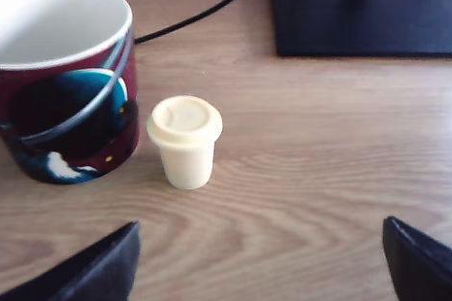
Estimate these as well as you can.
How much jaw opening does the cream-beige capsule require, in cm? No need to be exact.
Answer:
3 cm
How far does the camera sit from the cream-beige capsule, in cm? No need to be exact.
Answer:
21 cm
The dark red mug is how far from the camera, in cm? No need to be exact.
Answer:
19 cm
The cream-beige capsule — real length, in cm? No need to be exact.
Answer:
5 cm
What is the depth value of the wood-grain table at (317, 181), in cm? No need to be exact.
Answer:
25 cm
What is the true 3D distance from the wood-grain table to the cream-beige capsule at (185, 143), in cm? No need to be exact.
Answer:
8 cm
